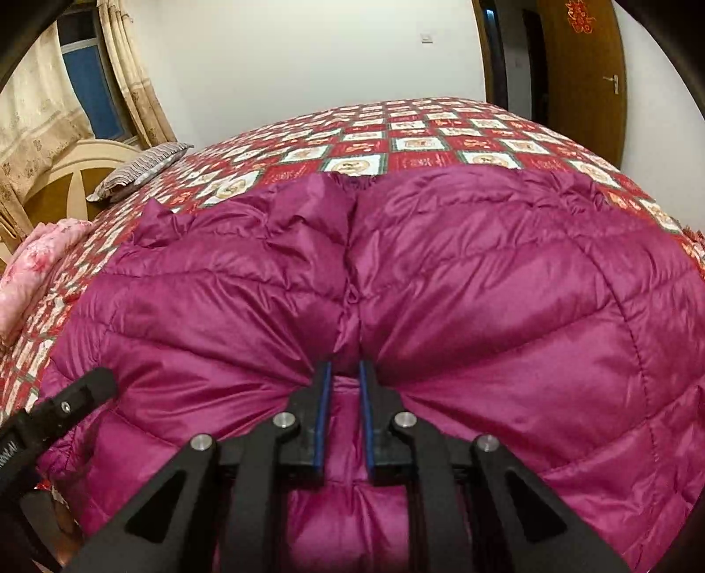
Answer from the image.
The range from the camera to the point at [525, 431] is 3.1 inches.
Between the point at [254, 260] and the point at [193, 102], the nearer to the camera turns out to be the point at [254, 260].
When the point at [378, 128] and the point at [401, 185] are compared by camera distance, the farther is the point at [378, 128].
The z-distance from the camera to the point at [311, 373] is 4.5 inches.
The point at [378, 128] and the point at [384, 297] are 21.0 inches apart.
